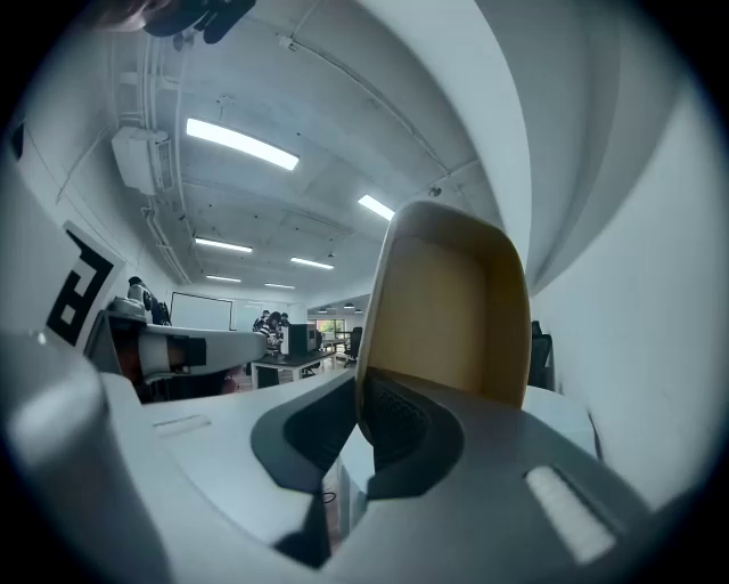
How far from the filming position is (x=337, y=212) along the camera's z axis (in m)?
3.205

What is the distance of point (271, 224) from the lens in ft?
11.977

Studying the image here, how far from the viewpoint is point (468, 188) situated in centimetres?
225.6

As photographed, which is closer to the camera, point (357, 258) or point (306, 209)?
point (306, 209)

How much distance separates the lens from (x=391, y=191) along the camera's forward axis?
8.344 feet

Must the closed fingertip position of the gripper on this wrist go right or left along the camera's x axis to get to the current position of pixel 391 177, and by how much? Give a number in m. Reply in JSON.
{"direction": "right", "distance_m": 0.379}

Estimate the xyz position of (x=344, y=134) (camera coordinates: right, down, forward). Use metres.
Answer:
(-0.246, -1.788, 1.593)

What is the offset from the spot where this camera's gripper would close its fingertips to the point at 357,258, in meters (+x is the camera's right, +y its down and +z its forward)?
(-0.273, -1.026, 5.325)

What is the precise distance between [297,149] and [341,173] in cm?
70.3

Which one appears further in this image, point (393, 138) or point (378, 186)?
point (378, 186)

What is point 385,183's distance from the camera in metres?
2.387

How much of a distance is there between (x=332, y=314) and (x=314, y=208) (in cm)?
431.8

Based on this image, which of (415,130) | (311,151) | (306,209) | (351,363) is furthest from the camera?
(351,363)

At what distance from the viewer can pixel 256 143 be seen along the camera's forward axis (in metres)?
1.201

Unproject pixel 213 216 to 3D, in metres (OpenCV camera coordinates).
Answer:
(-3.440, -1.643, 2.978)

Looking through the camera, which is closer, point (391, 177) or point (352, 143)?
point (352, 143)

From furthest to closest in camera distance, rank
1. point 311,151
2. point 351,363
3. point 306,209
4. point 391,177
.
point 351,363, point 306,209, point 391,177, point 311,151

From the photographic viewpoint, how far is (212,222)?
318.4cm

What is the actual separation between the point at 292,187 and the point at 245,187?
0.787m

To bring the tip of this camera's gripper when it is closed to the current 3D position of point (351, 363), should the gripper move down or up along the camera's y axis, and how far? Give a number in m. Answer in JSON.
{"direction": "down", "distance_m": 2.097}

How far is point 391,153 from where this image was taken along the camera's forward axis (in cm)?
185.3

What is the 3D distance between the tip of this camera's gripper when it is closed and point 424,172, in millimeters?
2781

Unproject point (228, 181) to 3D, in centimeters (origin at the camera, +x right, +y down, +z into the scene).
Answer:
(-217.3, -169.1, 203.8)

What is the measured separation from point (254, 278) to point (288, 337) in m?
5.176

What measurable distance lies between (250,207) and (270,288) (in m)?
3.911

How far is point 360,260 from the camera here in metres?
5.493

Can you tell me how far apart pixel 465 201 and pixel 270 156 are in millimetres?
2956
